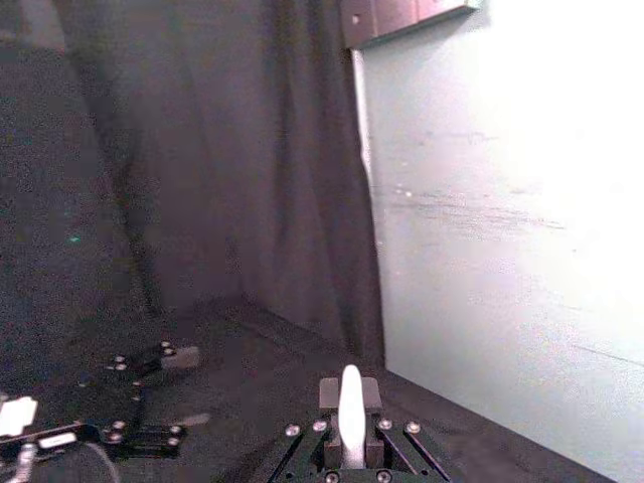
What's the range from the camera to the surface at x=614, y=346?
In camera coordinates, the surface at x=614, y=346 has a depth of 584 mm.

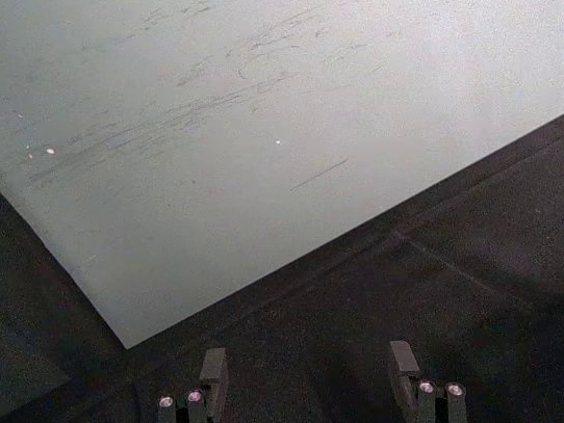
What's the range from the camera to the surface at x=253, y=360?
In camera coordinates, the surface at x=253, y=360 has a depth of 347 mm.

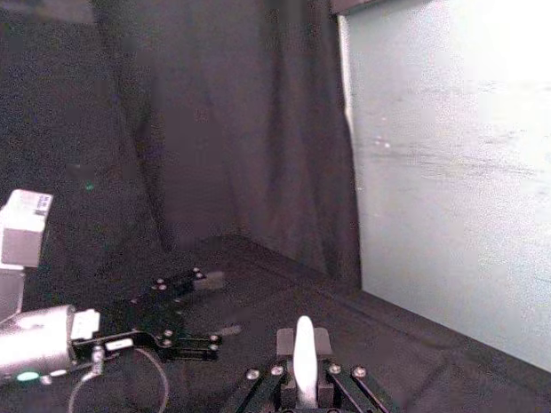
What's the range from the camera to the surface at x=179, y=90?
In camera coordinates, the surface at x=179, y=90 has a depth of 740 mm.

